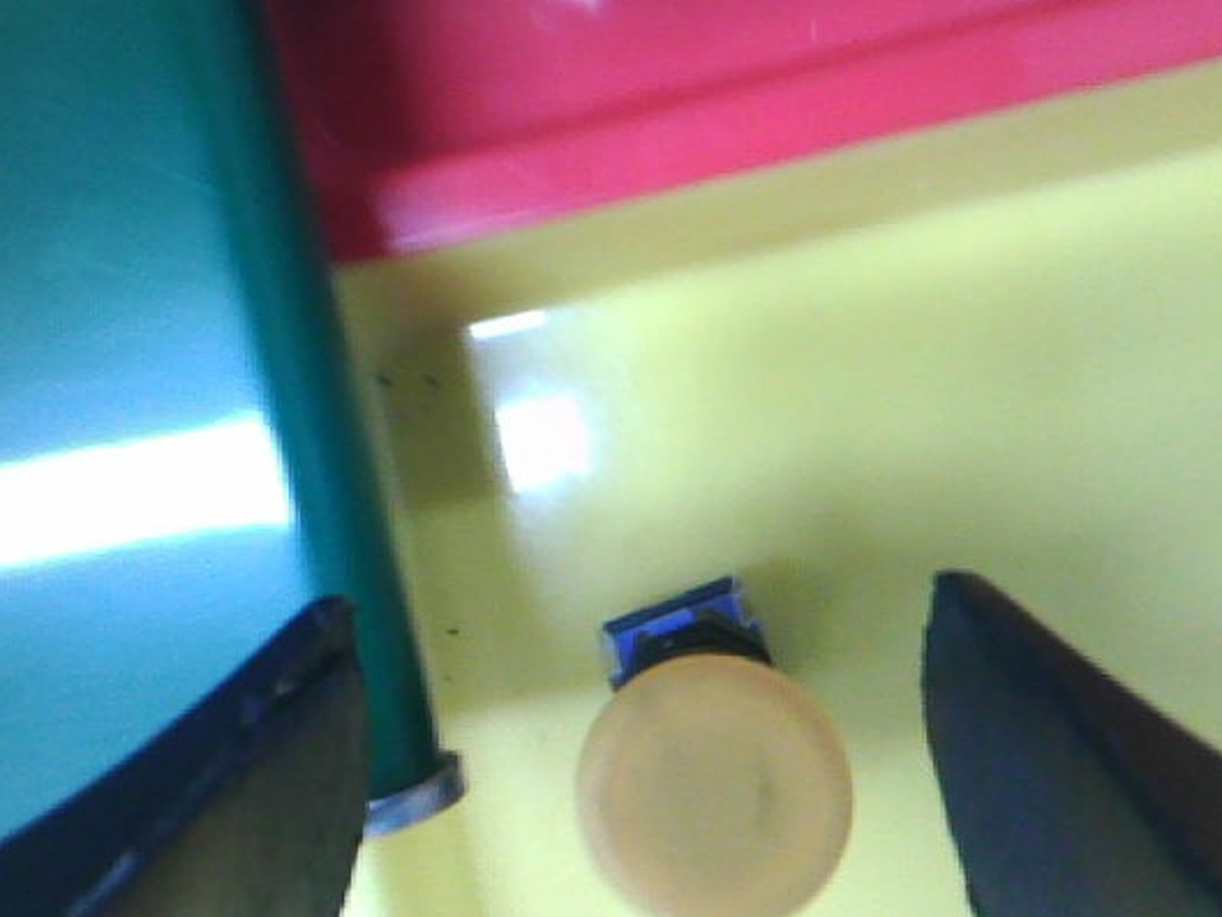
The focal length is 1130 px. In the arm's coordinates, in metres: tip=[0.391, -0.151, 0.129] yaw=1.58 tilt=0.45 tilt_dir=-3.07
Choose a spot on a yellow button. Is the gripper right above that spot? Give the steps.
Yellow button: at (714, 772)
Going straight down, the gripper lands at: (676, 571)
Offset right in the image ≈ 0.006 m
Offset up in the image ≈ -0.021 m
Image right, in the arm's axes = (cos(yaw), sin(yaw)) = (cos(1.58), sin(1.58)) = (-0.009, 1.000)
Image up, in the arm's axes = (-sin(yaw), cos(yaw)) = (-1.000, -0.009)
Move = offset right * image right + offset up * image up = 0.006 * (-0.009, 1.000) + (-0.021) * (-1.000, -0.009) = (0.021, 0.006) m
Target = tip + move = (0.391, -0.151) + (0.021, 0.006) = (0.412, -0.145) m
Length of the move = sqrt(0.021^2 + 0.006^2) = 0.022 m
Lined up (within 0.02 m)? 0.022 >= 0.02, so no
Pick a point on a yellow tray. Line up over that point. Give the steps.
Yellow tray: at (1052, 345)
Going straight down, the gripper lands at: (676, 571)
Offset right in the image ≈ 0.076 m
Offset up in the image ≈ 0.043 m
Image right, in the arm's axes = (cos(yaw), sin(yaw)) = (cos(1.58), sin(1.58)) = (-0.009, 1.000)
Image up, in the arm's axes = (-sin(yaw), cos(yaw)) = (-1.000, -0.009)
Move = offset right * image right + offset up * image up = 0.076 * (-0.009, 1.000) + 0.043 * (-1.000, -0.009) = (-0.044, 0.076) m
Target = tip + move = (0.391, -0.151) + (-0.044, 0.076) = (0.347, -0.075) m
Length of the move = sqrt((-0.044)^2 + 0.076^2) = 0.088 m
Already lined up (within 0.02 m)? 0.088 >= 0.02, so no
